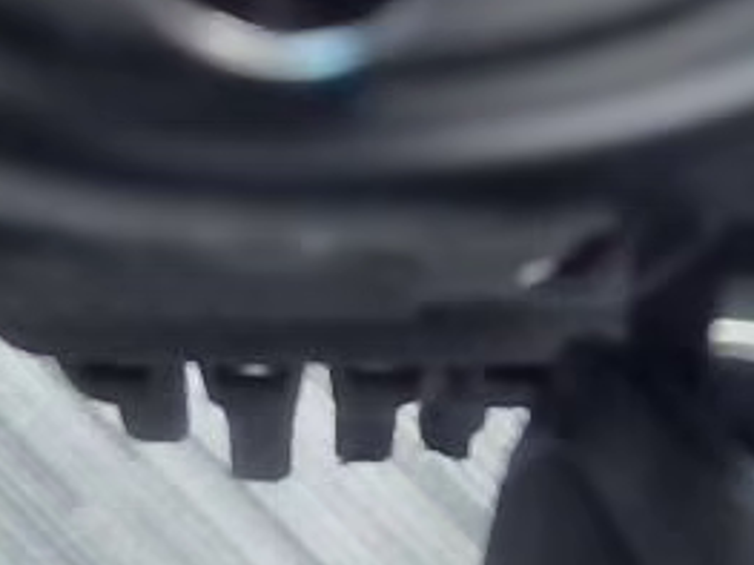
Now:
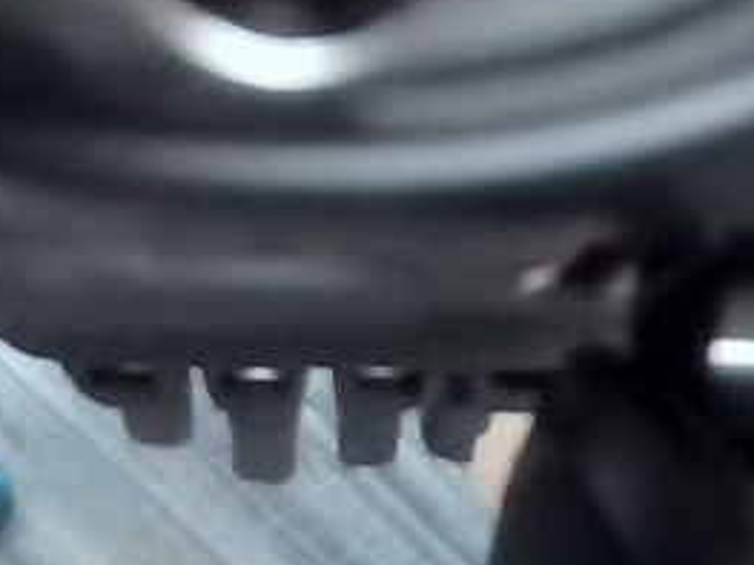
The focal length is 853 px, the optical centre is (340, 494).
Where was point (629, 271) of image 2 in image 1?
on the gripper
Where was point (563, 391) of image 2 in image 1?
on the gripper
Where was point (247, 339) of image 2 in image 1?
on the gripper
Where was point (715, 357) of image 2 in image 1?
moved
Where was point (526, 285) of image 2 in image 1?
on the gripper
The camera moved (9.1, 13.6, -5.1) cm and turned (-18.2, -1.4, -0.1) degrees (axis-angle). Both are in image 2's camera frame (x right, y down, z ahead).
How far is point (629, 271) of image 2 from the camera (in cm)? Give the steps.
Same point in image 1: it moves with the camera, so can't triangulate
Depth by eye ≈ 5.8 cm
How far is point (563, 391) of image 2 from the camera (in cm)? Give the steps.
Same point in image 1: it moves with the camera, so can't triangulate
Depth by eye ≈ 6.3 cm
